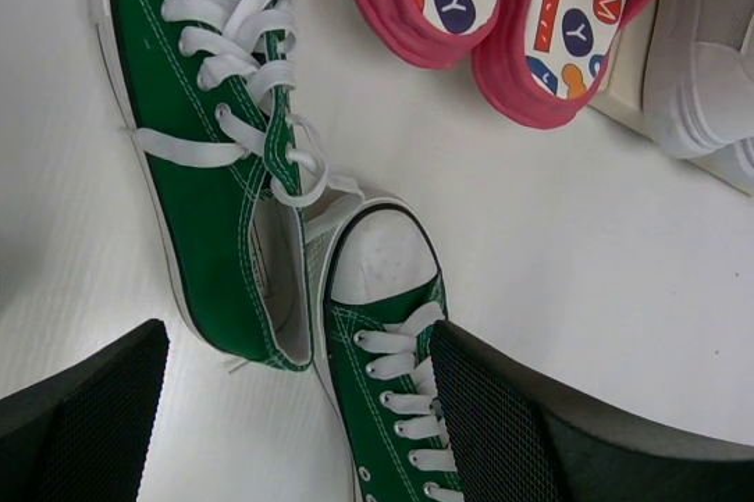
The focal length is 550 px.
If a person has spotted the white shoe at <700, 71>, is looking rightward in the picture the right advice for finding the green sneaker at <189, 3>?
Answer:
no
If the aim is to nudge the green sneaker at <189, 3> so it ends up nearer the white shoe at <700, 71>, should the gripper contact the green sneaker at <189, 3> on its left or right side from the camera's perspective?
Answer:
left
